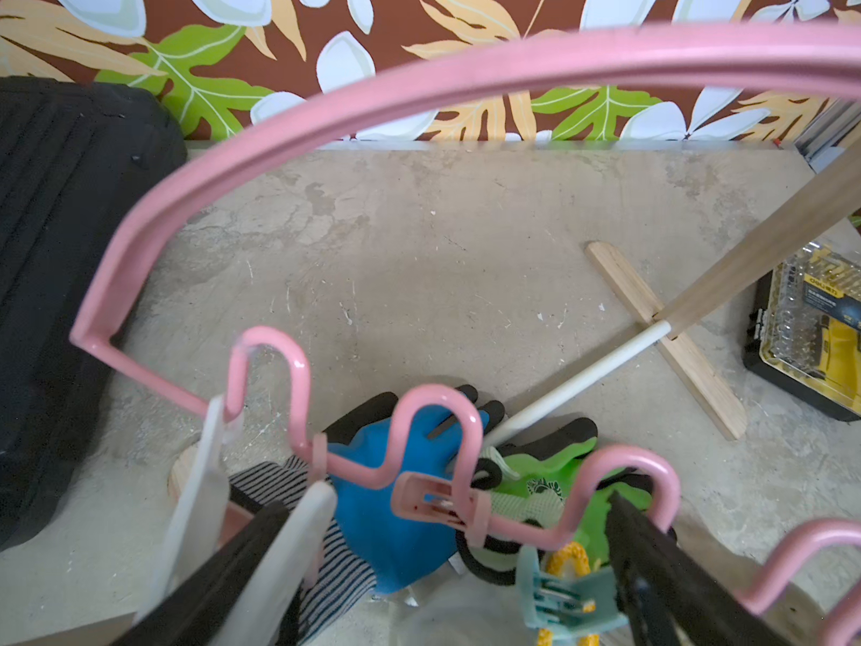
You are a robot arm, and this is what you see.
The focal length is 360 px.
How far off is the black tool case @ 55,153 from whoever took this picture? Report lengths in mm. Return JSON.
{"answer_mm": 295}
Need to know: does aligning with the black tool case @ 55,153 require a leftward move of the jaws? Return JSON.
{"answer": true}
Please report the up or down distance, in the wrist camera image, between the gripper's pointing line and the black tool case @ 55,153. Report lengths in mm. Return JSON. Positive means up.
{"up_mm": 66}
